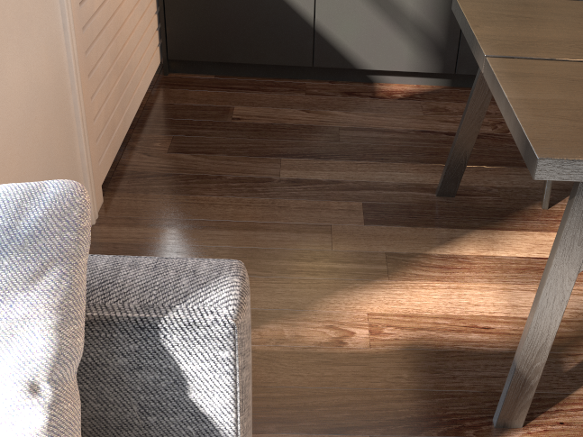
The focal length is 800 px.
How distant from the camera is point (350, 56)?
348cm

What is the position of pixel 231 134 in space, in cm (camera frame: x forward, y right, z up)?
(306, -23, 32)

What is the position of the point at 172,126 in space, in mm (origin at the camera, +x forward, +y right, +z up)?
(3110, -451, 350)

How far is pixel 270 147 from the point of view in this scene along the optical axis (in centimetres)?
298

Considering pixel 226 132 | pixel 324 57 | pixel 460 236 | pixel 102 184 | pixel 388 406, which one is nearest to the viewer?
pixel 388 406

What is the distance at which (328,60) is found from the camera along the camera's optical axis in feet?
11.5

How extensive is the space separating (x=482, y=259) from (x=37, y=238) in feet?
5.48

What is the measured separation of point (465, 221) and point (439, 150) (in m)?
0.52

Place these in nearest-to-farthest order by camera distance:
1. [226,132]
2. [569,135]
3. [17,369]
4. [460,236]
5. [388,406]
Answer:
[17,369], [569,135], [388,406], [460,236], [226,132]

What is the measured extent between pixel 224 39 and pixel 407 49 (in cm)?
79

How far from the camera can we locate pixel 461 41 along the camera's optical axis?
11.3ft

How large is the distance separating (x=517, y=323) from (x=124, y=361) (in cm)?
131

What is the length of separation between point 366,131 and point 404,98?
40 cm

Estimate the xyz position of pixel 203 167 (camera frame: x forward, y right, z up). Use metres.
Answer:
(2.83, -0.31, 0.18)

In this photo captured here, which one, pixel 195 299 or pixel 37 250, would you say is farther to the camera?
pixel 195 299

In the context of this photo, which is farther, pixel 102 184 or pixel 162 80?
pixel 162 80

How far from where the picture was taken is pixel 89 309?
1066 mm

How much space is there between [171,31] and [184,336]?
8.54 ft

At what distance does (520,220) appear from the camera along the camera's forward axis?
8.43 feet

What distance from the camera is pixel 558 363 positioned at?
6.43 ft

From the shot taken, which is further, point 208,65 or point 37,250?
point 208,65

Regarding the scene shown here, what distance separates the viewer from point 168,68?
11.7 feet

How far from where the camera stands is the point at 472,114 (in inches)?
98.0
